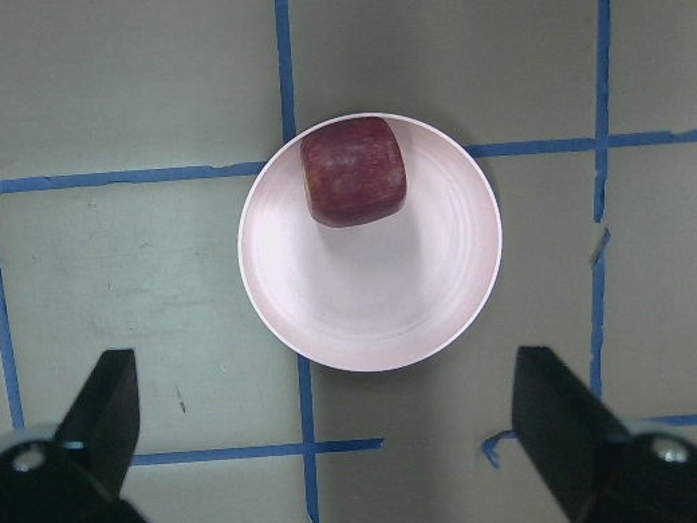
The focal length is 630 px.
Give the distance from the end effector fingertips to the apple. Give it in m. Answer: 0.256 metres
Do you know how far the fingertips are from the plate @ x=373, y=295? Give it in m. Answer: 0.345 metres
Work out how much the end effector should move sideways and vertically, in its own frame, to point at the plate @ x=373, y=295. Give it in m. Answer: 0.056 metres right and 0.096 metres down
